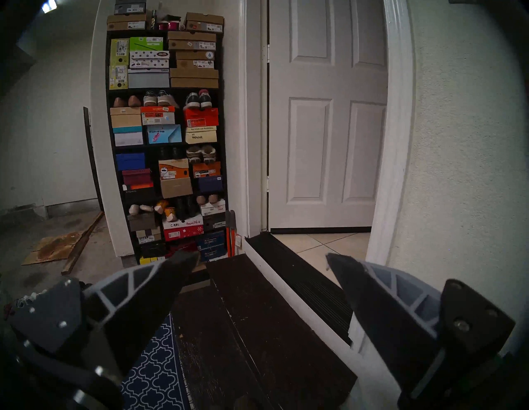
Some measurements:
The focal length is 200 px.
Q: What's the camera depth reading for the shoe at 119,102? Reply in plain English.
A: The estimated depth of the shoe at 119,102 from the camera is 41.7 in.
